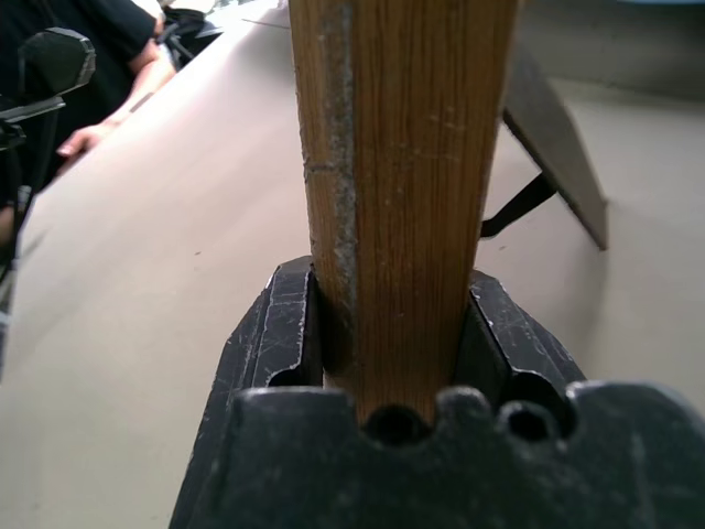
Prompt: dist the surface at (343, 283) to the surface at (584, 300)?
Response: approximately 10.3 centimeters

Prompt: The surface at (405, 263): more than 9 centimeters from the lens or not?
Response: no

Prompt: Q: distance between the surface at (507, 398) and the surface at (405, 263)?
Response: approximately 2.6 centimeters

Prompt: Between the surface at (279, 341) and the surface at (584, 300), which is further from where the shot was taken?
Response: the surface at (584, 300)

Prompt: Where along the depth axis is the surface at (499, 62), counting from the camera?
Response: approximately 6.1 centimeters

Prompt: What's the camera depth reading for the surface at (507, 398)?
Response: approximately 6.6 centimeters

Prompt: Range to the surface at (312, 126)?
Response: approximately 6.7 centimeters

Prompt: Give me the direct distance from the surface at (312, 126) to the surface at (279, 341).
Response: approximately 3.4 centimeters

